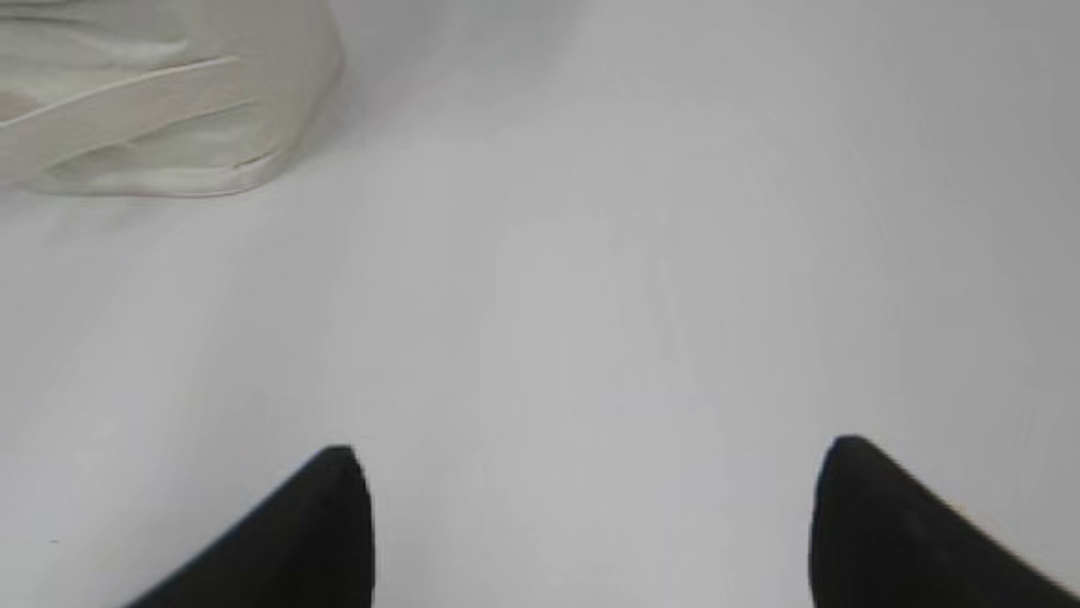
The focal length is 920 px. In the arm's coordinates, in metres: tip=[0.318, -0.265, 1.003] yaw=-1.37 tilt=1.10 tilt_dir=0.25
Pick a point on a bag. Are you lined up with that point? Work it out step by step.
Bag: at (173, 45)
Where the gripper would land if lowered vertically: below the image
Error right in the image ≈ -0.182 m
Error up in the image ≈ 0.284 m
Image right, in the arm's axes = (cos(yaw), sin(yaw)) = (cos(-1.37), sin(-1.37)) = (0.199, -0.980)
Image up, in the arm's axes = (-sin(yaw), cos(yaw)) = (0.980, 0.199)
Move = error right × image right + error up × image up = -0.182 × (0.199, -0.980) + 0.284 × (0.980, 0.199) = (0.242, 0.235) m
Target = tip + move = (0.318, -0.265) + (0.242, 0.235) = (0.560, -0.030) m
Distance to move = √(0.242² + 0.235²) = 0.337 m
Lined up (within 0.02 m)? 0.337 ≥ 0.02, so no
